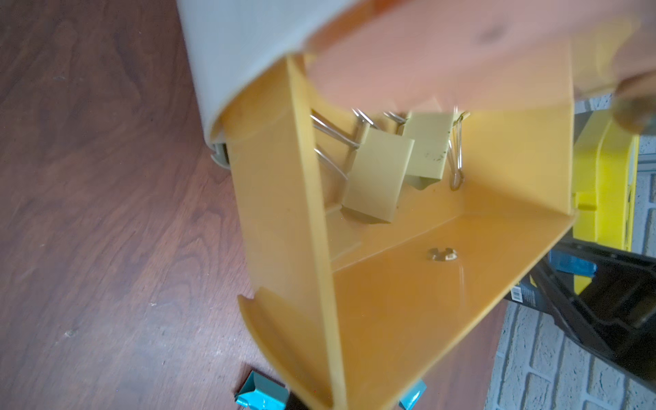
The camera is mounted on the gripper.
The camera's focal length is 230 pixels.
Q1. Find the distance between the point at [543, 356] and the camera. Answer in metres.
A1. 0.54 metres.

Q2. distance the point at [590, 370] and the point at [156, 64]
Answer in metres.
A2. 0.87 metres.

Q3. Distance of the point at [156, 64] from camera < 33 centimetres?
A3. Yes.

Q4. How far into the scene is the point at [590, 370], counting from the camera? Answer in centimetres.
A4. 49 centimetres.

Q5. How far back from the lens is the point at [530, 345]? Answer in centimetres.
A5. 57 centimetres.

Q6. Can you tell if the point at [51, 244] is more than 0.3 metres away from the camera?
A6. No.

